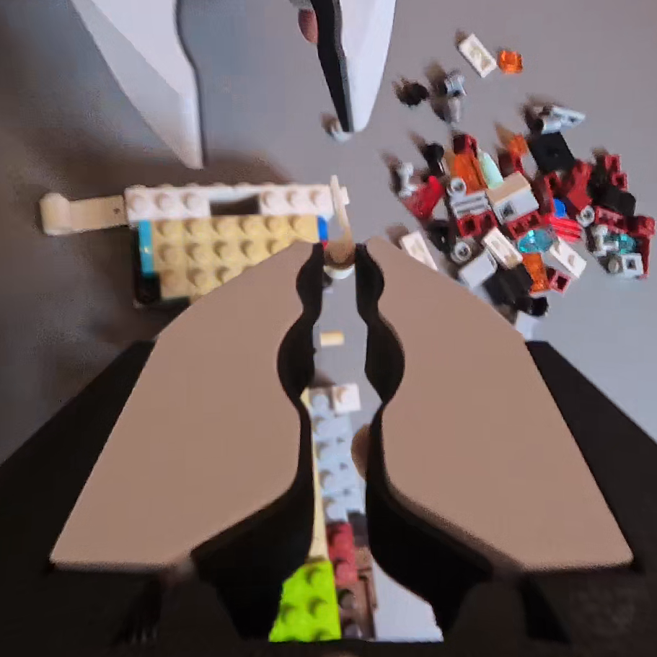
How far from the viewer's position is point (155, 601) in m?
0.065

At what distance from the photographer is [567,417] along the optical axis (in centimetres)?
8.2

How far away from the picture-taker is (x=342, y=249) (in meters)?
0.138

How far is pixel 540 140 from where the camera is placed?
9.33 inches

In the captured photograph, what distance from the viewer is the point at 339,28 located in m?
0.138

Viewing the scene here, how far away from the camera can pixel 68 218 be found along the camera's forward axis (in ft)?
0.593

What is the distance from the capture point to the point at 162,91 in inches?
5.21

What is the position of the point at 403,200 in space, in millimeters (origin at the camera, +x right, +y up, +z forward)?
(29, 51, 219)

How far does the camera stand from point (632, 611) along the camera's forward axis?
0.199 feet

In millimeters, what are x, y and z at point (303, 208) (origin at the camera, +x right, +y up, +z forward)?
(-8, 41, 187)

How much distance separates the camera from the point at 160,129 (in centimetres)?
14.1

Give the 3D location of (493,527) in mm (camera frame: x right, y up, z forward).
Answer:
(19, -22, 69)
